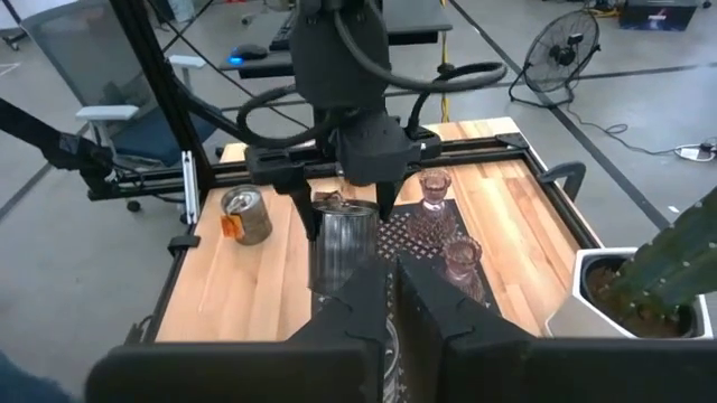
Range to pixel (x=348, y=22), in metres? Somewhere near 0.210 metres.
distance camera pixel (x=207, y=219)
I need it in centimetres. That's 77.0 centimetres.
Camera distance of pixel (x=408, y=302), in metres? Around 0.089 metres.
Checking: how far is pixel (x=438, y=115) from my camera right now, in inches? I'd say 101.8 inches.
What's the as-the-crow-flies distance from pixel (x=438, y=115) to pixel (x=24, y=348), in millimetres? Close to 2573 millimetres.
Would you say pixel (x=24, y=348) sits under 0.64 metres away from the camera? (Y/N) N
